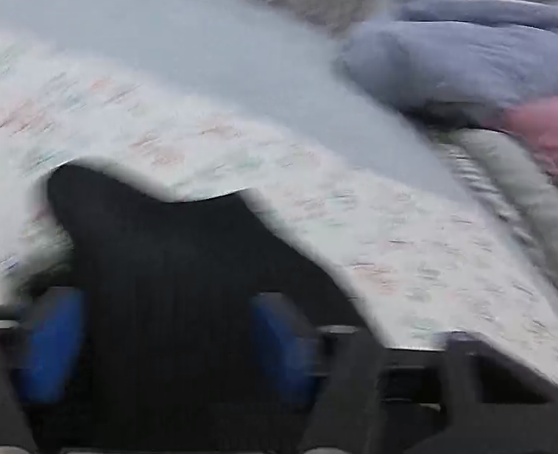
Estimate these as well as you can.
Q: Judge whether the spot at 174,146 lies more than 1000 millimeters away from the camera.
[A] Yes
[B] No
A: B
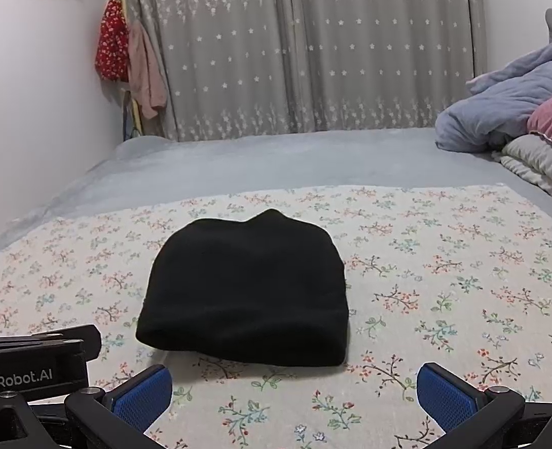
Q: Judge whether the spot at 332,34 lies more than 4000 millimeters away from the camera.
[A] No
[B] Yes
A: A
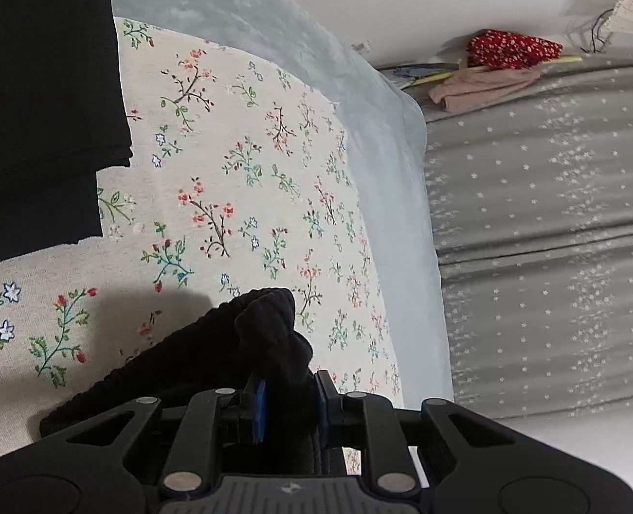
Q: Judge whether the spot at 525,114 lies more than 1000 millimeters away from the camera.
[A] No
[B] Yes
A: B
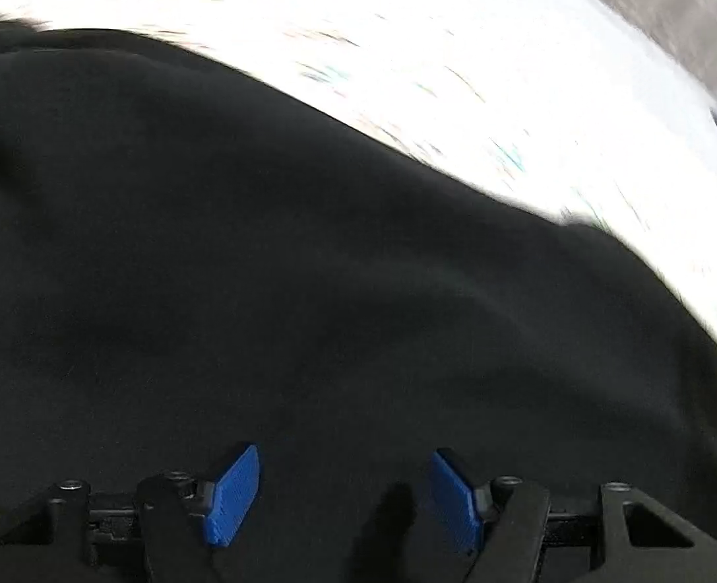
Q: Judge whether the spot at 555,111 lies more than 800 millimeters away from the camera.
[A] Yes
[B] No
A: B
